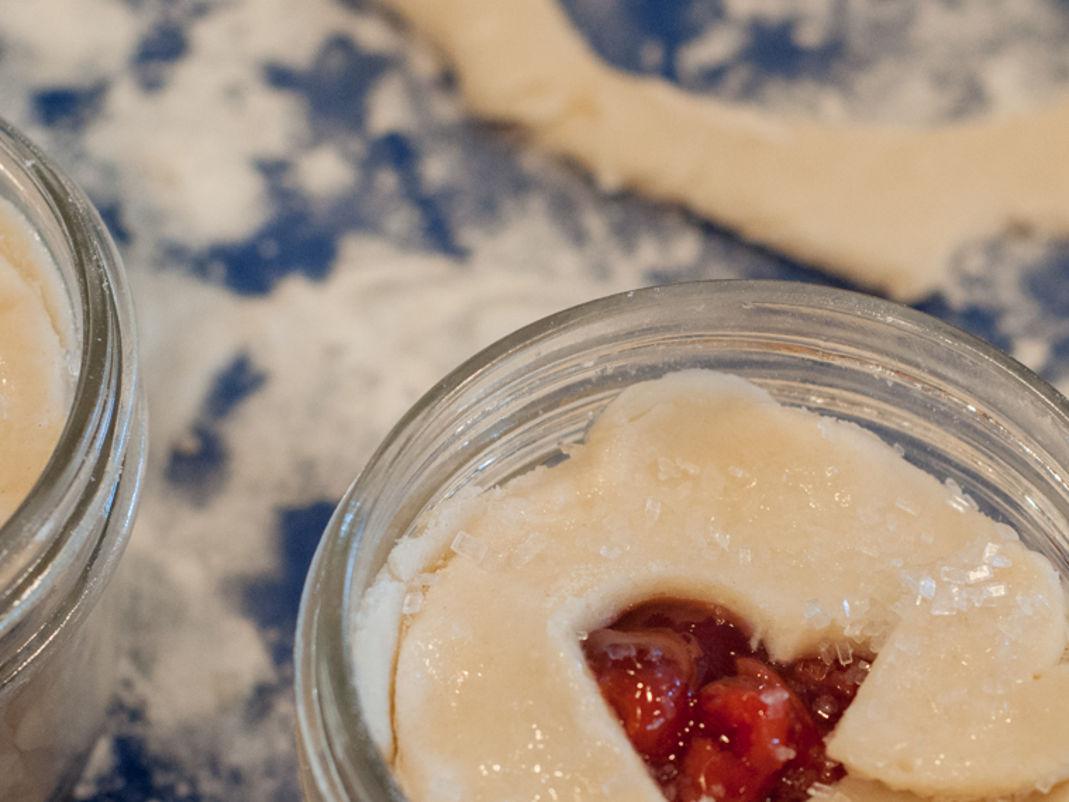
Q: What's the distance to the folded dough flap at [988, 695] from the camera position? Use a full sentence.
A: The folded dough flap at [988, 695] appears at a camera distance of 0.203 m.
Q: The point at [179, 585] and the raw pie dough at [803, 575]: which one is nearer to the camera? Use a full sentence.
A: For the point at [179, 585] versus the raw pie dough at [803, 575], closer to the camera is the raw pie dough at [803, 575].
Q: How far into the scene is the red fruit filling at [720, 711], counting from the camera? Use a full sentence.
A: The red fruit filling at [720, 711] lies at roughly 0.203 m from the camera.
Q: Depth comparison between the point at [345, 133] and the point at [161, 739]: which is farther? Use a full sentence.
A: Comparing the point at [345, 133] with the point at [161, 739], the object at greater depth is the point at [345, 133].
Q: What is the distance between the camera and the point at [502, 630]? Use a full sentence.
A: The distance between the camera and the point at [502, 630] comes out to 0.206 m.
